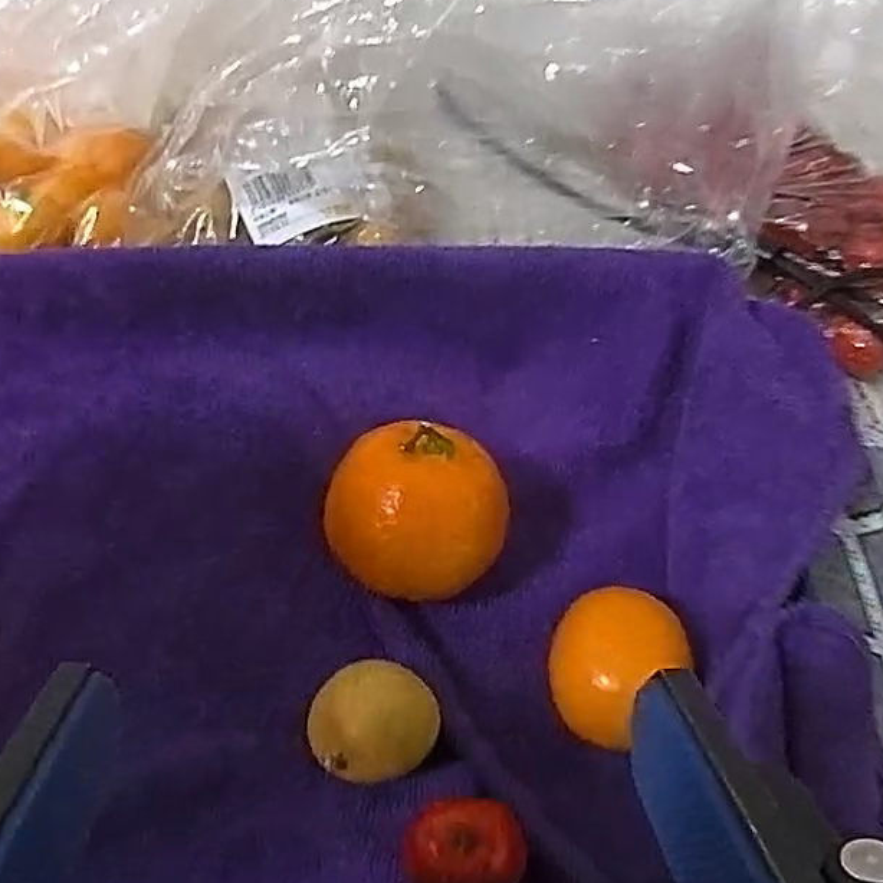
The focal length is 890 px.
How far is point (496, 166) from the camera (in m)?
0.276
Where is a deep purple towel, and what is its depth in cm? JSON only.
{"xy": [122, 436], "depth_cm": 26.1}
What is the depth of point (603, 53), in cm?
22.6
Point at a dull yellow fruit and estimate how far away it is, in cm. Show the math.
Pixel: (370, 715)
Edge pixels: (308, 721), (440, 721)
Span in the image = 440 − 308 = 132 px
True span ≈ 2.7 cm
Depth = focal length × true span ÷ span in the image = 890 × 2.7 ÷ 132 = 18.2 cm
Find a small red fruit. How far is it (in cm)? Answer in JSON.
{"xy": [466, 844], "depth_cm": 15.9}
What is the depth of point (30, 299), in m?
0.279
